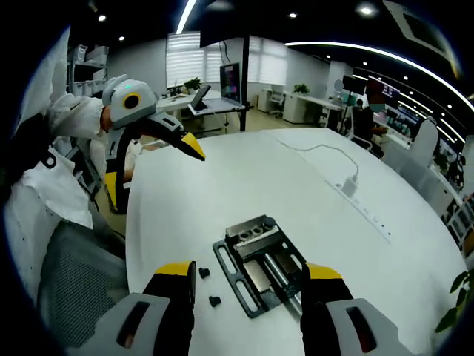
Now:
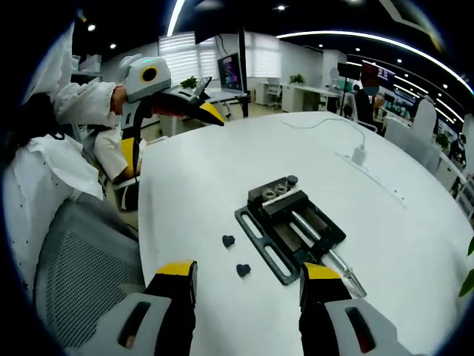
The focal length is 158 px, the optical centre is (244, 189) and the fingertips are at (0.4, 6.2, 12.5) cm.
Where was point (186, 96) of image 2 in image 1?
[169, 125]
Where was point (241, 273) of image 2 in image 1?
[213, 303]
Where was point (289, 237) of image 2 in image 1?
[258, 278]
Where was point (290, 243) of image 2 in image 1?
[259, 284]
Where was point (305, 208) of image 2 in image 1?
[279, 250]
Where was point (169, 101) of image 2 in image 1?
[154, 128]
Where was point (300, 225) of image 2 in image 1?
[271, 267]
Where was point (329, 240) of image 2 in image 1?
[295, 286]
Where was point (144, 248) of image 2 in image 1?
[130, 264]
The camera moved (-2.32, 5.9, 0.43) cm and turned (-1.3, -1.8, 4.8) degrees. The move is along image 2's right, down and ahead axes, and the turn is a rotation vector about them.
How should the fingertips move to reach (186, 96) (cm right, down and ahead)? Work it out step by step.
Match in image 1: (169, 125)
Lens distortion: too large to triangulate
Depth by eye ~ 20.7 cm
Right of the camera ~ -9.4 cm
Down from the camera ~ -14.8 cm
Offset = (right, down, depth) - fingertips = (-9.4, -14.8, 20.7) - (0.4, 6.2, 12.5) = (-9.8, -21.0, 8.2) cm
Between the fingers? no
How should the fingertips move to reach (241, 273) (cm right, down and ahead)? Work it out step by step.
Match in image 1: (213, 303)
Lens distortion: too large to triangulate
Depth by eye ~ 18.4 cm
Right of the camera ~ -0.4 cm
Down from the camera ~ 10.9 cm
Offset = (right, down, depth) - fingertips = (-0.4, 10.9, 18.4) - (0.4, 6.2, 12.5) = (-0.8, 4.7, 5.9) cm
Between the fingers? no
